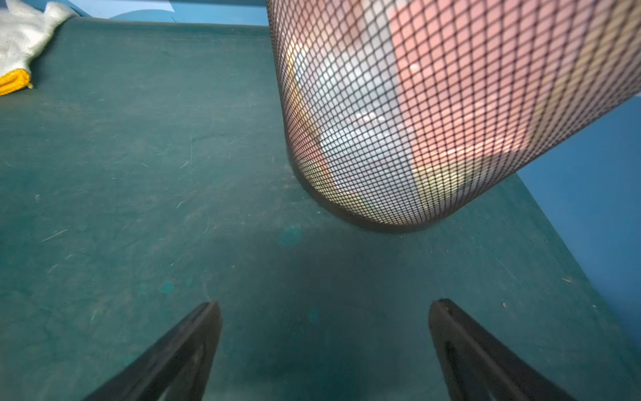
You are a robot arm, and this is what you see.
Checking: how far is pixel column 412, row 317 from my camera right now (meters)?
Around 0.160 meters.
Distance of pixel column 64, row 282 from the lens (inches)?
Pixel column 64, row 282 sits about 5.7 inches away.
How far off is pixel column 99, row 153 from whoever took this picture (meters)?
It's 0.197 meters away.
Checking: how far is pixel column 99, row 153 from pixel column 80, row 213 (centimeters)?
They're about 5.6 centimeters apart.
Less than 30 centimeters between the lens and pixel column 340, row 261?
Yes.
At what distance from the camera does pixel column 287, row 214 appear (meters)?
Approximately 0.188 meters.
